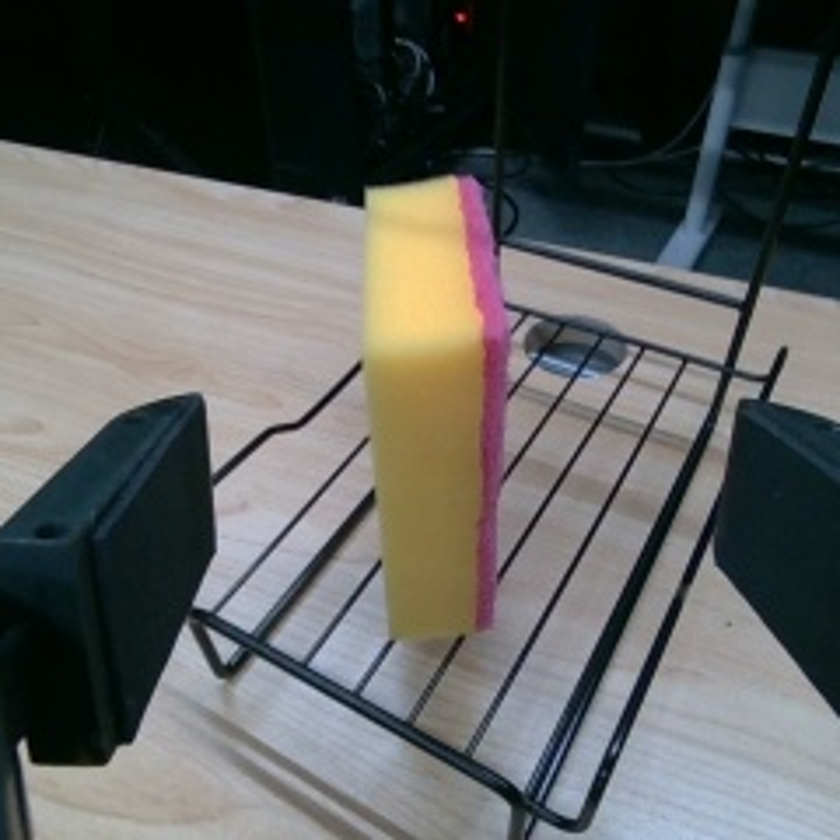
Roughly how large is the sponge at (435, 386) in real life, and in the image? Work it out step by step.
Real span ≈ 12.2 cm
Opposite edges: (435, 180), (435, 635)
Span in the image = 635 - 180 = 455 px
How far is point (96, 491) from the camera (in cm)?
7.3
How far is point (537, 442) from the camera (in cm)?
32.8
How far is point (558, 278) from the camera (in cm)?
41.5
